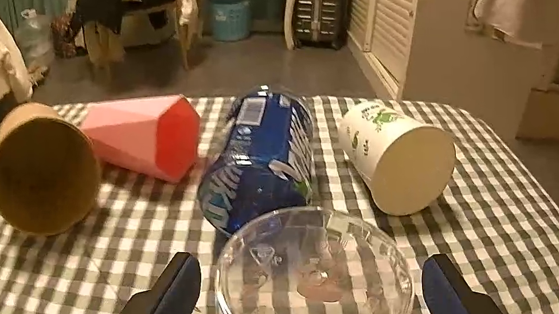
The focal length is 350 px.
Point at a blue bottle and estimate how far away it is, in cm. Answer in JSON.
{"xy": [261, 157], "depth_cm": 19.1}
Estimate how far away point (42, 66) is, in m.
1.86
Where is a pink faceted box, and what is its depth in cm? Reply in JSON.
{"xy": [149, 136], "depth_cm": 23.3}
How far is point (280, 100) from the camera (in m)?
0.25
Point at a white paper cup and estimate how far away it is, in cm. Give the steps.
Location: (404, 159)
Endpoints: (374, 201), (409, 117)
Apparent size = sqrt((409 - 374)**2 + (201 - 117)**2) = 91 px
Physical size ~ 6.2 cm
Distance = focal length * physical size / apparent size = 350 * 6.2 / 91 = 23.8 cm
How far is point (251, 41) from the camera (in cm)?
236.0
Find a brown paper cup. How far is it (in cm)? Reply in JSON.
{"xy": [44, 169], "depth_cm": 24.1}
